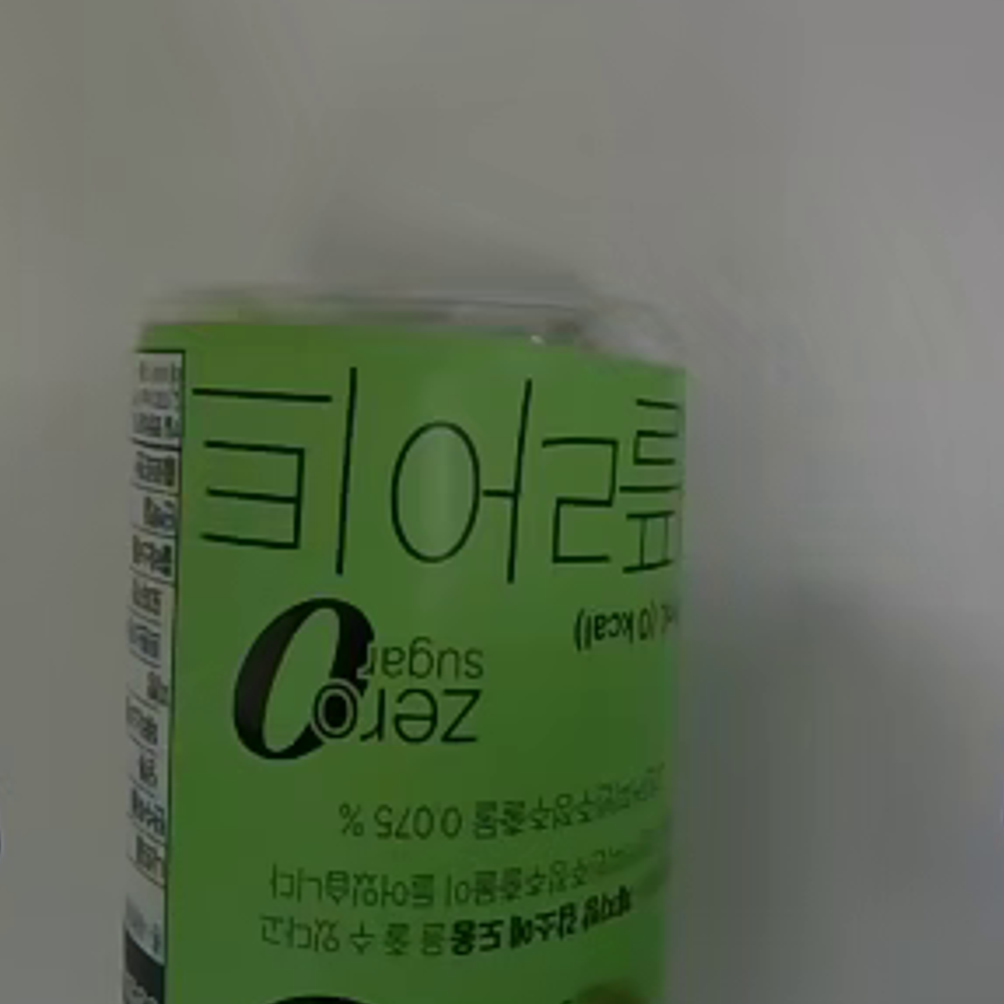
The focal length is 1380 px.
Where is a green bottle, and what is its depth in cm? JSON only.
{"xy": [400, 907], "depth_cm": 13.4}
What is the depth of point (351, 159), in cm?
19.6
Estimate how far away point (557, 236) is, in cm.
19.2
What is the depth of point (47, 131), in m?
0.202
